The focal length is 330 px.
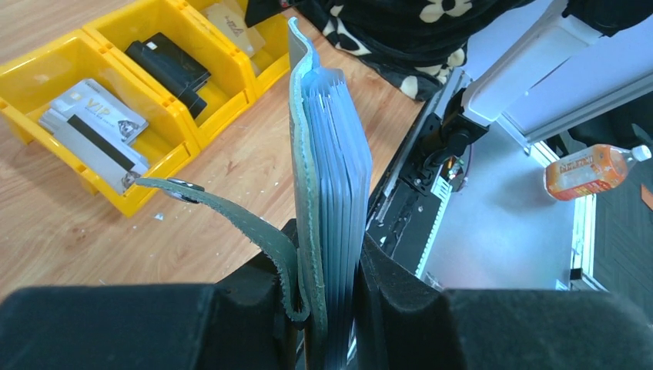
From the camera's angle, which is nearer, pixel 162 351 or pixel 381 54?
pixel 162 351

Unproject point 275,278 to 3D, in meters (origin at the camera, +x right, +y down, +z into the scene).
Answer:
(-0.015, 0.023, 0.085)

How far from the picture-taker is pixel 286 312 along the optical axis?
0.086 m

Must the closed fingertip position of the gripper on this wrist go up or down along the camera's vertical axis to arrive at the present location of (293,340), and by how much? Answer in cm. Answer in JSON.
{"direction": "down", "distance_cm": 2.9}

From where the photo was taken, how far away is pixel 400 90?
707 mm

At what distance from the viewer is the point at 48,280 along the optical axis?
34.6cm

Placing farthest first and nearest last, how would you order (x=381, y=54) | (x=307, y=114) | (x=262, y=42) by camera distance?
(x=381, y=54)
(x=262, y=42)
(x=307, y=114)

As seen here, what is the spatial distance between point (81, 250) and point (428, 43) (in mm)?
642

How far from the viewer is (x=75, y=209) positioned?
0.376 metres

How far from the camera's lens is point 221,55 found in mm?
455

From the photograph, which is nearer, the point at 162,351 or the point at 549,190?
the point at 162,351

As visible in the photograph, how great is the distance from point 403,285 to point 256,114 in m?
0.486

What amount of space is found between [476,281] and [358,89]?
1.410 feet

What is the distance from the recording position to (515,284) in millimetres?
673

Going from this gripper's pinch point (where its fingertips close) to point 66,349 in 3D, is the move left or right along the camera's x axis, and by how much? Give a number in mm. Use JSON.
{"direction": "left", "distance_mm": 24}

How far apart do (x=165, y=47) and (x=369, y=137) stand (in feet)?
1.169

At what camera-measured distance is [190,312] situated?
0.035 m

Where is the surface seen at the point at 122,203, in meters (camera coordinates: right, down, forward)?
(-0.229, 0.017, 0.360)

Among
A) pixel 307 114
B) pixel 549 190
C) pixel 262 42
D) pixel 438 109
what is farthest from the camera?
pixel 549 190

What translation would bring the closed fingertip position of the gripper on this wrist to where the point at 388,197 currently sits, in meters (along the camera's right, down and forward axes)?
(0.101, -0.002, 0.446)

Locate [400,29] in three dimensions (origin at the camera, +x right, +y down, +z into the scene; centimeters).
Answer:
(12.6, -29.2, 60.9)

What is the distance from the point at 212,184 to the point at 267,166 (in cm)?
8.7

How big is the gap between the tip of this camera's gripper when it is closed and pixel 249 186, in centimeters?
35.3

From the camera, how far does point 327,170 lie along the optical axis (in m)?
0.082

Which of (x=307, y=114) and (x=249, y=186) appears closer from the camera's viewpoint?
(x=307, y=114)

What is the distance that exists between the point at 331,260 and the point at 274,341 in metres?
0.025

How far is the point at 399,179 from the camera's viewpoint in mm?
620
